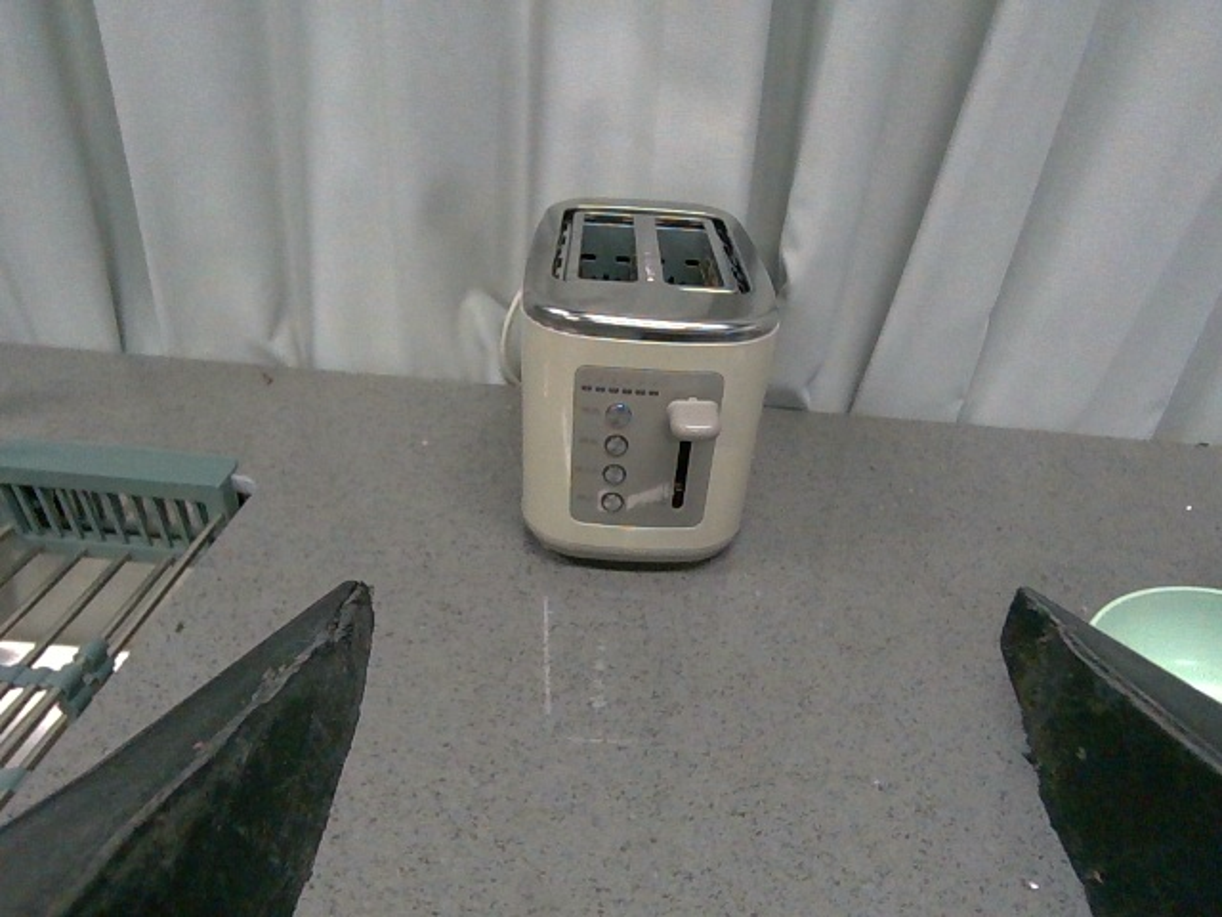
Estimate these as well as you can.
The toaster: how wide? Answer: 142 mm.
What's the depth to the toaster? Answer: 432 mm.
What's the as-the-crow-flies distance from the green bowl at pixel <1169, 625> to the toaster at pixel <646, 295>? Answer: 351 mm.
